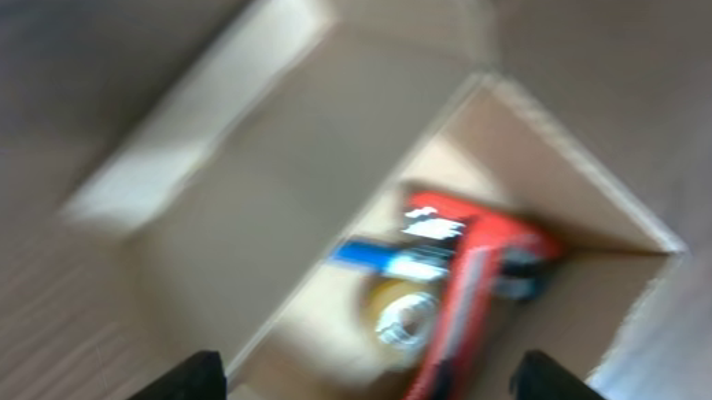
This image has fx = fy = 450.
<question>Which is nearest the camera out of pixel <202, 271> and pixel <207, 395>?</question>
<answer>pixel <207, 395></answer>
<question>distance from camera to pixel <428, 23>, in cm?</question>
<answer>22.2 centimetres</answer>
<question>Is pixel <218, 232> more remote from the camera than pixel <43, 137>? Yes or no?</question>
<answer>no</answer>
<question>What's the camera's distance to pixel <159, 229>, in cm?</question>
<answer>28.0 centimetres</answer>
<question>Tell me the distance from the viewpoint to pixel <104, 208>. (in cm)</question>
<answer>26.5 centimetres</answer>
